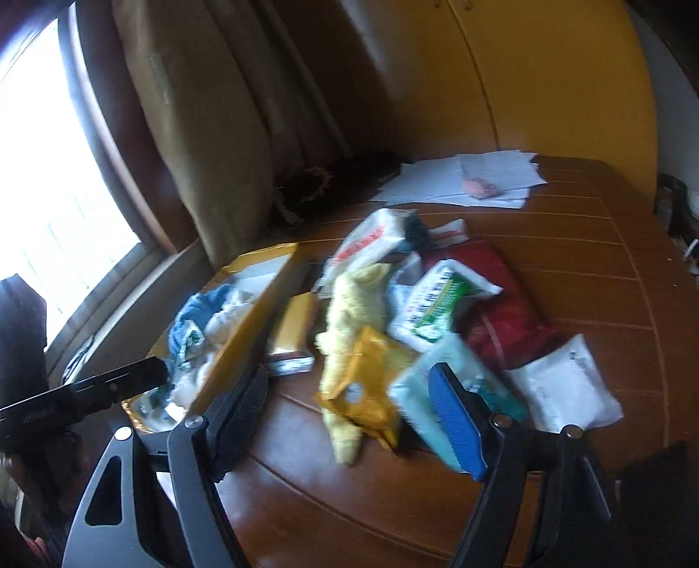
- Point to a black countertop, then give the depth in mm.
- I can't tell, because I don't see any black countertop.
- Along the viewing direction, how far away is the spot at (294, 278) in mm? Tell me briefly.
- The spot at (294, 278) lies at roughly 334 millimeters from the camera.
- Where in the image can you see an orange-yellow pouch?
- (366, 380)
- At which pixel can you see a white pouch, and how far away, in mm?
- (567, 384), 131 millimeters
